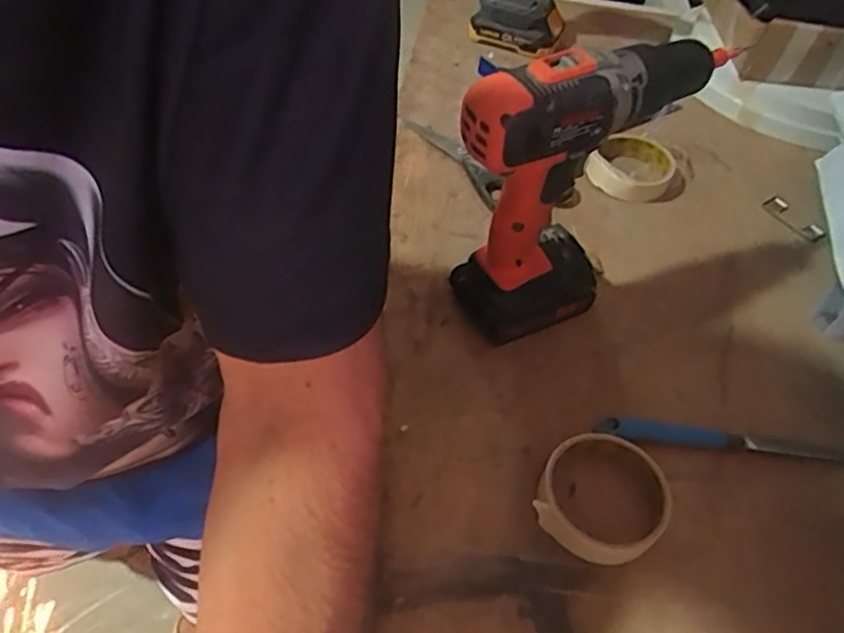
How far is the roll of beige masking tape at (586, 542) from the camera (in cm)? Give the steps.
Edges: (532, 500), (671, 499)
Actual size ≈ 9.6 cm
Size in the image = √((671 − 532)² + (500 − 499)²) = 139 px
Focal length ≈ 650 px
Distance = focal length × actual size ÷ size in the image = 650 × 9.6 ÷ 139 = 44.9 cm
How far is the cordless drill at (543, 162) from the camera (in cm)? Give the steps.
Edges: (675, 40), (497, 343)
Actual size ≈ 26.9 cm
Size in the image = √((675 − 497)² + (343 − 40)²) = 351 px
Distance = focal length × actual size ÷ size in the image = 650 × 26.9 ÷ 351 = 49.8 cm
